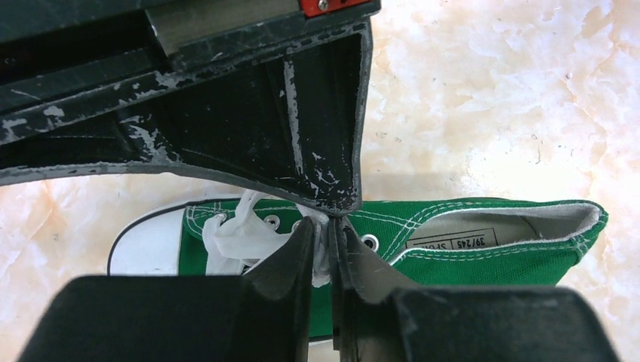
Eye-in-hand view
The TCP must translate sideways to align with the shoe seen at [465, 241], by 8.2 cm right.
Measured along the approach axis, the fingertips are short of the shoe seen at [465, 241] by 1.4 cm.
